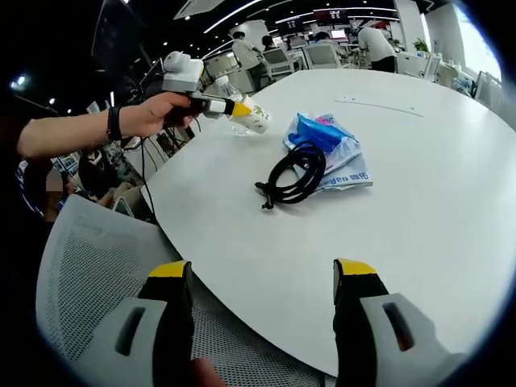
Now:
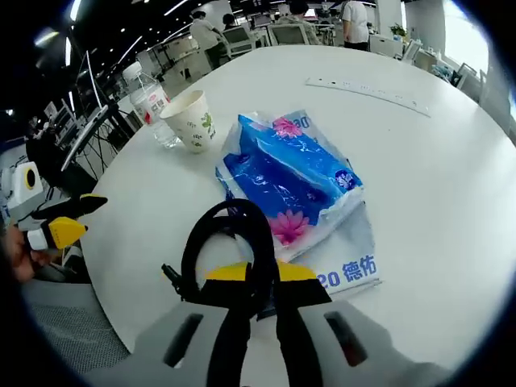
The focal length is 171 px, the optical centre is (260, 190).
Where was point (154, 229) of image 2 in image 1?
[237, 175]
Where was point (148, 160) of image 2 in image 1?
[225, 144]
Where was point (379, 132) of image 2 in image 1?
[379, 126]
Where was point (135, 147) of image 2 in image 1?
[207, 137]
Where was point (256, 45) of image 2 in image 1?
[294, 66]
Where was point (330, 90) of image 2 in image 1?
[351, 104]
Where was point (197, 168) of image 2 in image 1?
[267, 145]
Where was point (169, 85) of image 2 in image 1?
hidden
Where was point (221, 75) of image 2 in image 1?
[272, 93]
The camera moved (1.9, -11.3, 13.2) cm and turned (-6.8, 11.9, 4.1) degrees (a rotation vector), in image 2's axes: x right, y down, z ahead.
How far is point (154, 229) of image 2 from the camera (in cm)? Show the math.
Same point in image 1: (237, 175)
Lens distortion: too large to triangulate
Depth by eye: about 18.4 cm
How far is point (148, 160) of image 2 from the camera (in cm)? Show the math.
Same point in image 1: (225, 144)
Lens distortion: too large to triangulate
Depth by eye: about 28.0 cm
